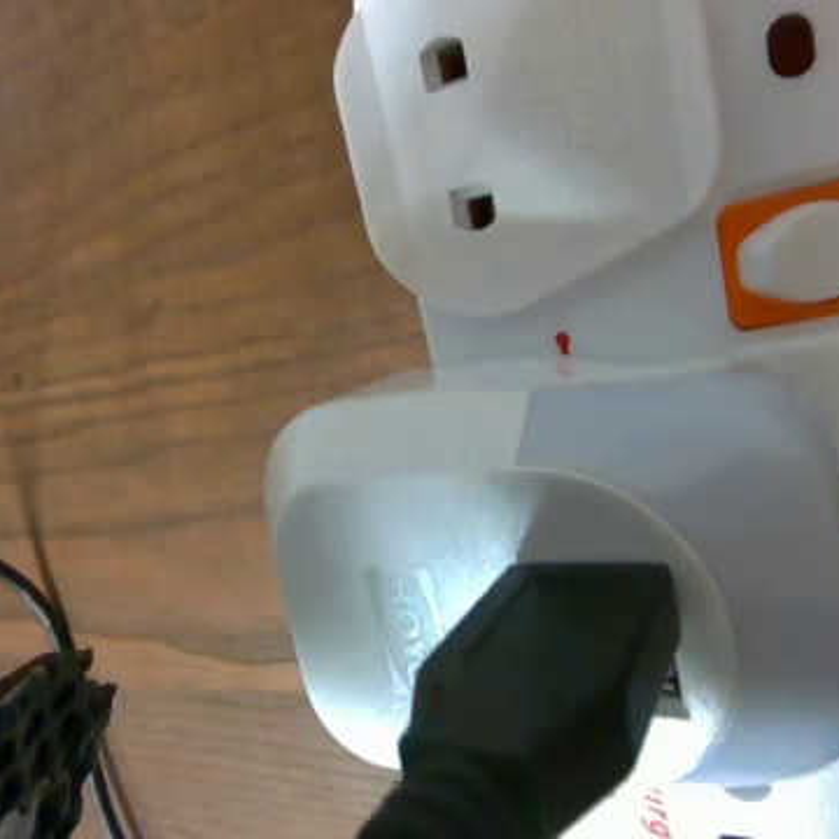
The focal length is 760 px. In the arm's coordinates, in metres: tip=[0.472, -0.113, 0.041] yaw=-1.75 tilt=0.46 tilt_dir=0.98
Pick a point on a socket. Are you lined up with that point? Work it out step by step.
Socket: at (635, 140)
Spot straight below the gripper: (436, 693)
Offset right in the picture ≈ 0.016 m
Offset up in the picture ≈ 0.067 m
Picture right, in the arm's axes = (cos(yaw), sin(yaw)) = (cos(-1.75), sin(-1.75)) = (-0.178, -0.984)
Picture up, in the arm's axes = (-sin(yaw), cos(yaw)) = (0.984, -0.178)
Move = offset right × picture right + offset up × picture up = 0.016 × (-0.178, -0.984) + 0.067 × (0.984, -0.178) = (0.063, -0.028) m
Goal = tip + move = (0.472, -0.113) + (0.063, -0.028) = (0.535, -0.141) m
Length of the move = √(0.063² + (-0.028)²) = 0.069 m
Lined up (within 0.02 m)? 0.069 ≥ 0.02, so no
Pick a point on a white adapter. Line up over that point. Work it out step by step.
White adapter: at (469, 525)
Spot straight below the gripper: (436, 693)
Offset right in the picture ≈ 0.007 m
Offset up in the picture ≈ 0.028 m
Picture right, in the arm's axes = (cos(yaw), sin(yaw)) = (cos(-1.75), sin(-1.75)) = (-0.178, -0.984)
Picture up, in the arm's axes = (-sin(yaw), cos(yaw)) = (0.984, -0.178)
Move = offset right × picture right + offset up × picture up = 0.007 × (-0.178, -0.984) + 0.028 × (0.984, -0.178) = (0.026, -0.012) m
Goal = tip + move = (0.472, -0.113) + (0.026, -0.012) = (0.498, -0.125) m
Length of the move = √(0.026² + (-0.012)²) = 0.029 m
Lined up already (within 0.02 m)? 0.029 ≥ 0.02, so no
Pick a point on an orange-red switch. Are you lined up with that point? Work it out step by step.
Orange-red switch: at (819, 248)
Spot straight below the gripper: (436, 693)
Offset right in the picture ≈ 0.037 m
Offset up in the picture ≈ 0.055 m
Picture right, in the arm's axes = (cos(yaw), sin(yaw)) = (cos(-1.75), sin(-1.75)) = (-0.178, -0.984)
Picture up, in the arm's axes = (-sin(yaw), cos(yaw)) = (0.984, -0.178)
Move = offset right × picture right + offset up × picture up = 0.037 × (-0.178, -0.984) + 0.055 × (0.984, -0.178) = (0.048, -0.046) m
Goal = tip + move = (0.472, -0.113) + (0.048, -0.046) = (0.520, -0.159) m
Length of the move = √(0.048² + (-0.046)²) = 0.066 m
Lined up (within 0.02 m)? 0.066 ≥ 0.02, so no
